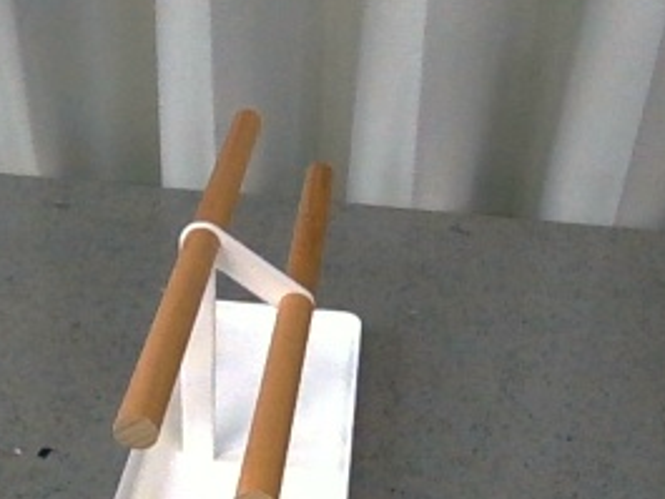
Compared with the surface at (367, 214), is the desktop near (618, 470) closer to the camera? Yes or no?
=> Yes
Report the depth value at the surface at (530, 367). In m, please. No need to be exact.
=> 0.59 m
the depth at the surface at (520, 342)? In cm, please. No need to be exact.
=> 61 cm
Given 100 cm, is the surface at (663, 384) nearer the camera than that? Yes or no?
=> Yes
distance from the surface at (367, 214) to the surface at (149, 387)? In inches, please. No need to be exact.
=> 17 in
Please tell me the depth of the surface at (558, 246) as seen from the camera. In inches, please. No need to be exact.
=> 28 in
